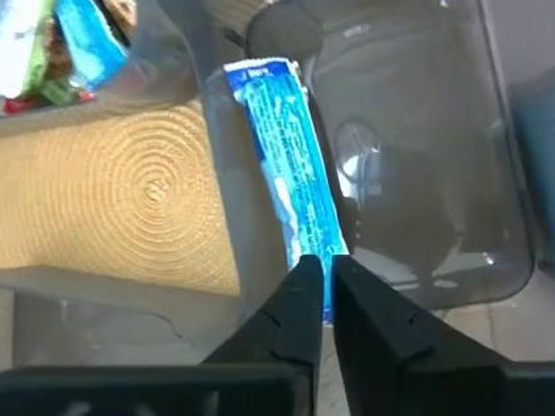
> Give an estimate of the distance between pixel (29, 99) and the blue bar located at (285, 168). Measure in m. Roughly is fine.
Somewhere around 0.14 metres.
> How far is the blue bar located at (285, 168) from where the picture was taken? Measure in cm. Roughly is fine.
Depth: 20 centimetres.
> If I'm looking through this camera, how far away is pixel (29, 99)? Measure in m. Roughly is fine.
Its depth is about 0.23 metres.
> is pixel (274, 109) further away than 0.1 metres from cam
Yes
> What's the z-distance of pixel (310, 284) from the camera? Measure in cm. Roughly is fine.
Approximately 9 centimetres.
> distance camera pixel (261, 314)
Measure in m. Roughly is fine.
Its depth is about 0.07 metres.
